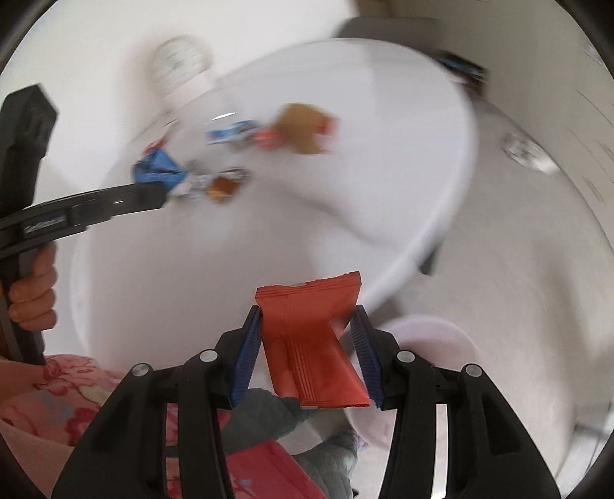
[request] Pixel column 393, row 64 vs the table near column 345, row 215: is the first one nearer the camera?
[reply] No.
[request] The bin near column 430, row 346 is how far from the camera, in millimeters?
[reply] Approximately 446 mm.
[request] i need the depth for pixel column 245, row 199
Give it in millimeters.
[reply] Approximately 300 mm.
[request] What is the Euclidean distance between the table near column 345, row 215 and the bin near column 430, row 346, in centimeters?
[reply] Approximately 39.8 cm.
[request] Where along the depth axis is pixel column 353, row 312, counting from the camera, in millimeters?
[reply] Approximately 110 mm.
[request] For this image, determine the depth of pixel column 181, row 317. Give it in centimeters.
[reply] Approximately 24.7 cm.
